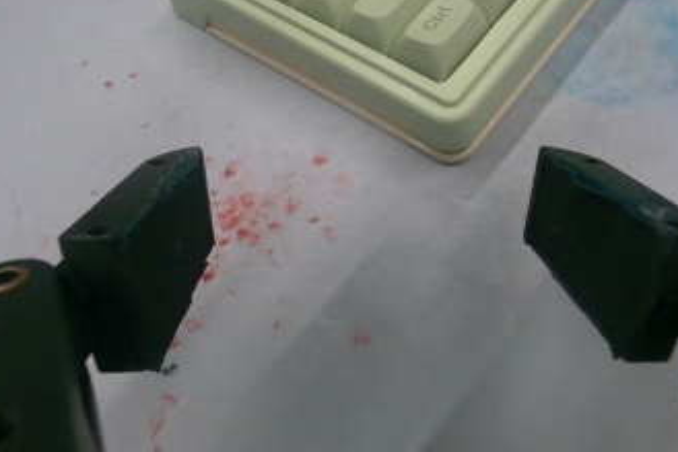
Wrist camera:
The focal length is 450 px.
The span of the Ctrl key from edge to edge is two centimetres.
